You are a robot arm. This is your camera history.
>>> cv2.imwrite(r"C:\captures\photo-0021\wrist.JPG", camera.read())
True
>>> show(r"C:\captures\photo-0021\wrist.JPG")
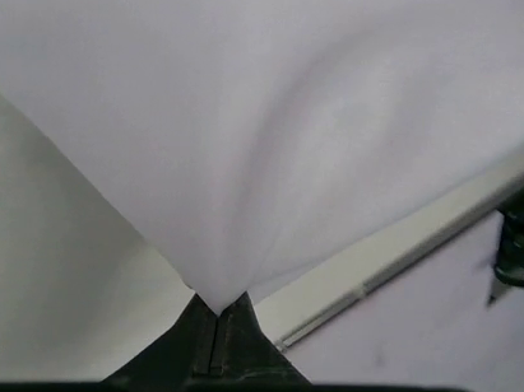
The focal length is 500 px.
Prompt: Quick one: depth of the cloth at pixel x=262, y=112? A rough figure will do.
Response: 9 inches

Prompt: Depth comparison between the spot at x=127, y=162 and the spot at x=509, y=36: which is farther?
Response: The spot at x=509, y=36

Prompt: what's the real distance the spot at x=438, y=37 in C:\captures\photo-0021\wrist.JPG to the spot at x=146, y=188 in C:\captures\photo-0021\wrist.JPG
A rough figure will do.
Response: 6 inches

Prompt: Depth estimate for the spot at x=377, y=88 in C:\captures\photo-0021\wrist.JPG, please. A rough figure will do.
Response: 10 inches

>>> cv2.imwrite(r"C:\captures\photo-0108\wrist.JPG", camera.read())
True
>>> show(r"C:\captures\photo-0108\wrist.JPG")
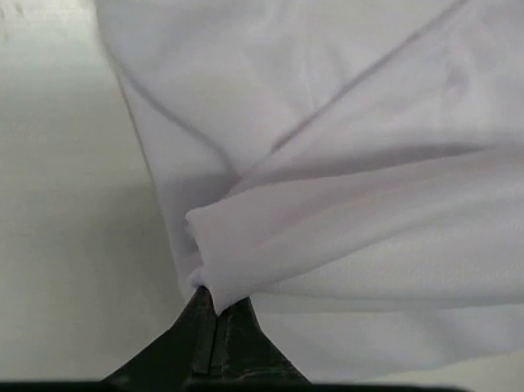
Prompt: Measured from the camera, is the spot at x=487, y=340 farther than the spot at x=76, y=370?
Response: Yep

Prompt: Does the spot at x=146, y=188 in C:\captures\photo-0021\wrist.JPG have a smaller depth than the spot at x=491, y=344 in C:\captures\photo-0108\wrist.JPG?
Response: Yep

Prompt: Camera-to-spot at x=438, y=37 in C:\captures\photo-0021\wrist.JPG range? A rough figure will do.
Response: 10 inches

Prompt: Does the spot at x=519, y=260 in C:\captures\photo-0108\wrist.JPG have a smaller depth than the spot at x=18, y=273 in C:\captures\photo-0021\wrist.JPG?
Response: Yep

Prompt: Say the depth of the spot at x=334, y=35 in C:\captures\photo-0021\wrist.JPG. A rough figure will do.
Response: 9 inches

